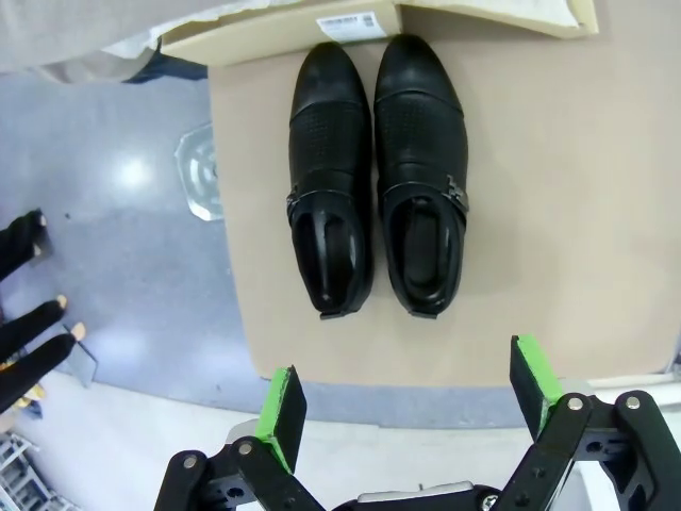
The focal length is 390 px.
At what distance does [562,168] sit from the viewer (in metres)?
0.360

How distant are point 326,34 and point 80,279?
208.3 cm

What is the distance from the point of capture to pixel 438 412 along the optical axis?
5.169 ft

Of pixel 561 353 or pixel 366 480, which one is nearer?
pixel 561 353

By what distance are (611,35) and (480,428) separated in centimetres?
163.9

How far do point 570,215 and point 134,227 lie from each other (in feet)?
5.626

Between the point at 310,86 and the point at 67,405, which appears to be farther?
the point at 67,405

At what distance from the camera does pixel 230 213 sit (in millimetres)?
456

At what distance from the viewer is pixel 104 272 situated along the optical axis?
173.0cm

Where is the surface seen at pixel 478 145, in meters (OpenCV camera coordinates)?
(0.142, -0.122, 0.374)

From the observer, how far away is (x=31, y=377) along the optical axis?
148.7 centimetres

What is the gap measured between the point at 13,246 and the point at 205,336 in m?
1.287

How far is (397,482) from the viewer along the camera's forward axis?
172.7 centimetres

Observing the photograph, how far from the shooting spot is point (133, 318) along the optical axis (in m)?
1.775

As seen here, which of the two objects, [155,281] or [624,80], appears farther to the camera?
[155,281]

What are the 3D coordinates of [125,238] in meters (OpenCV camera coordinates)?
(-1.024, -0.108, 1.626)

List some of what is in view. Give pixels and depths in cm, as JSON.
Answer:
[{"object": "shoes", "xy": [418, 144], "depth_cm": 32.8}]

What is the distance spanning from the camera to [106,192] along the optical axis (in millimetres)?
1569
